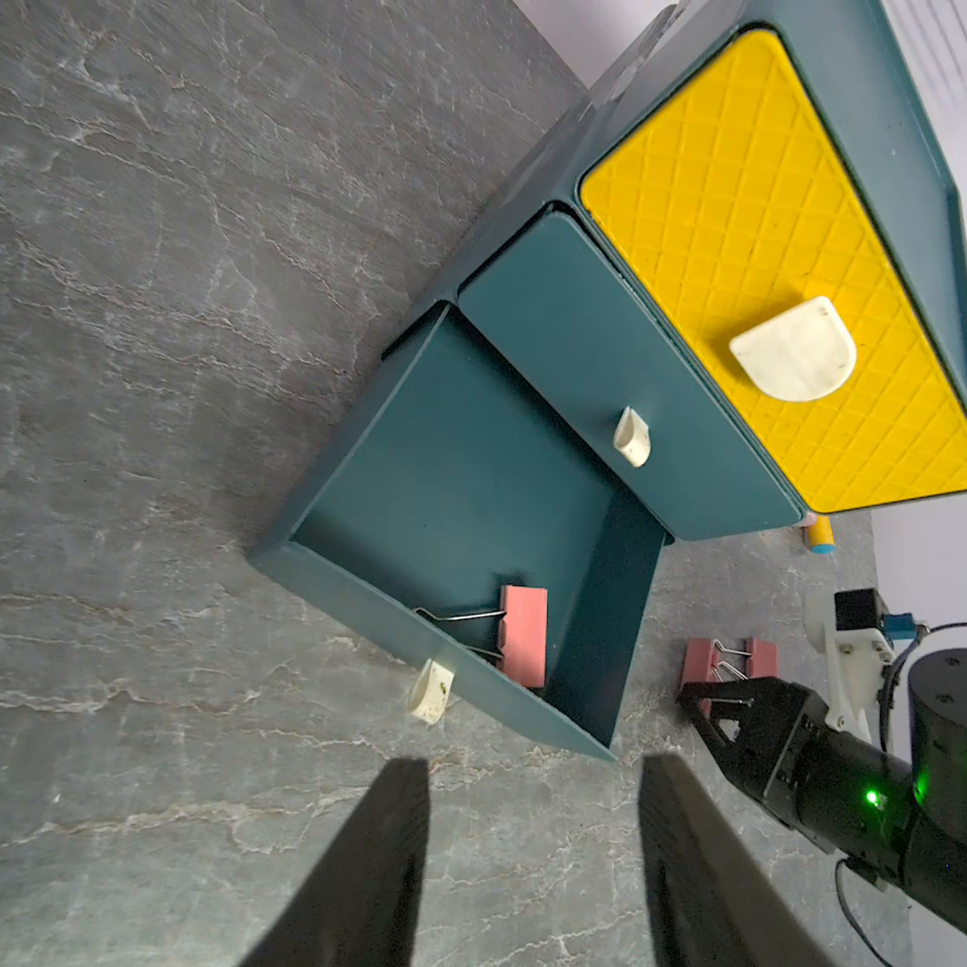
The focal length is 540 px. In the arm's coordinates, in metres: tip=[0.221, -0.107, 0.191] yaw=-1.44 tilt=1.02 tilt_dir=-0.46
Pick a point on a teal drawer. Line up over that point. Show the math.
Teal drawer: at (554, 307)
Spot straight below the gripper: (525, 783)
Offset right in the picture ≈ 0.065 m
Offset up in the picture ≈ 0.148 m
Picture right, in the arm's axes = (cos(yaw), sin(yaw)) = (cos(-1.44), sin(-1.44)) = (0.130, -0.991)
Picture up, in the arm's axes = (-sin(yaw), cos(yaw)) = (0.991, 0.130)
Move = offset right · picture right + offset up · picture up = 0.065 · (0.130, -0.991) + 0.148 · (0.991, 0.130) = (0.155, -0.045) m
New position = tip + move = (0.221, -0.107) + (0.155, -0.045) = (0.376, -0.152) m
Length of the move = √(0.155² + (-0.045)²) = 0.161 m
Lined up already (within 0.02 m)? 0.161 ≥ 0.02, so no
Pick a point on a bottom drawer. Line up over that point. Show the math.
Bottom drawer: at (457, 498)
Spot straight below the gripper: (525, 783)
Offset right in the picture ≈ 0.100 m, ignoring height (the point only appears left of the landing spot because of the viewpoint)
Offset up in the picture ≈ 0.104 m
Picture right, in the arm's axes = (cos(yaw), sin(yaw)) = (cos(-1.44), sin(-1.44)) = (0.130, -0.991)
Picture up, in the arm's axes = (-sin(yaw), cos(yaw)) = (0.991, 0.130)
Move = offset right · picture right + offset up · picture up = 0.100 · (0.130, -0.991) + 0.104 · (0.991, 0.130) = (0.116, -0.086) m
New position = tip + move = (0.221, -0.107) + (0.116, -0.086) = (0.337, -0.193) m
Length of the move = √(0.116² + (-0.086)²) = 0.144 m
Lined up already (within 0.02 m)? 0.144 ≥ 0.02, so no
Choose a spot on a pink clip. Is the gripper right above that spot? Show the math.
Pink clip: at (521, 629)
Spot straight below the gripper: (525, 783)
Offset right in the picture ≈ 0.138 m
Offset up in the picture ≈ 0.036 m
Picture right, in the arm's axes = (cos(yaw), sin(yaw)) = (cos(-1.44), sin(-1.44)) = (0.130, -0.991)
Picture up, in the arm's axes = (-sin(yaw), cos(yaw)) = (0.991, 0.130)
Move = offset right · picture right + offset up · picture up = 0.138 · (0.130, -0.991) + 0.036 · (0.991, 0.130) = (0.054, -0.132) m
New position = tip + move = (0.221, -0.107) + (0.054, -0.132) = (0.275, -0.239) m
Length of the move = √(0.054² + (-0.132)²) = 0.143 m
Lined up (within 0.02 m)? 0.143 ≥ 0.02, so no
